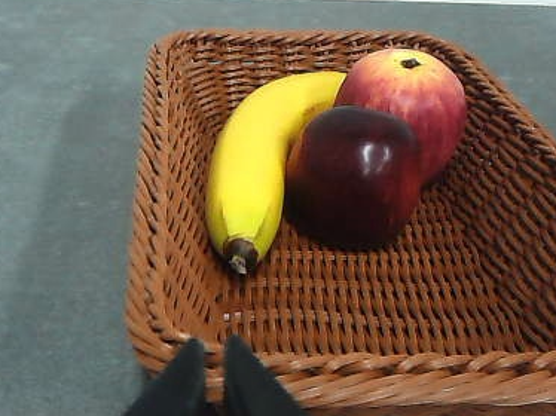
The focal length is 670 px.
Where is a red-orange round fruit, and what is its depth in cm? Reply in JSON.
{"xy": [409, 98], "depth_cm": 34.1}
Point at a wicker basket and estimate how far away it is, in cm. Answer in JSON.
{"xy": [381, 373], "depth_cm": 20.9}
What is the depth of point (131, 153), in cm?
43.1
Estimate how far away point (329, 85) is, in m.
0.400
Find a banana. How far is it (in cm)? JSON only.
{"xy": [251, 167], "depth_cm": 32.2}
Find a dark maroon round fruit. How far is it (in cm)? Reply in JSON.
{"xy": [353, 176], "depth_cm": 30.9}
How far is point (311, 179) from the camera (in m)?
0.321
